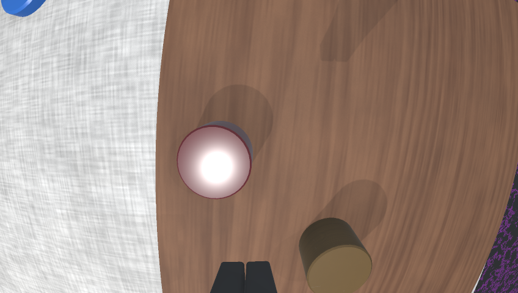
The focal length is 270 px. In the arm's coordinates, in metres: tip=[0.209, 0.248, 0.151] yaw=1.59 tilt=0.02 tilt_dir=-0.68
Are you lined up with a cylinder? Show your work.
Cylinder: at (215, 160)
Spot straight below the gripper: (253, 181)
Error right in the image ≈ -0.023 m
Error up in the image ≈ 0.026 m
Image right, in the arm's axes = (cos(yaw), sin(yaw)) = (cos(1.59), sin(1.59)) = (-0.019, 1.000)
Image up, in the arm's axes = (-sin(yaw), cos(yaw)) = (-1.000, -0.019)
Move = error right · image right + error up · image up = -0.023 · (-0.019, 1.000) + 0.026 · (-1.000, -0.019) = (-0.026, -0.023) m
Target = tip + move = (0.209, 0.248) + (-0.026, -0.023) = (0.183, 0.225) m
Length of the move = √((-0.026)² + (-0.023)²) = 0.035 m
Lined up (within 0.02 m)? 0.035 ≥ 0.02, so no
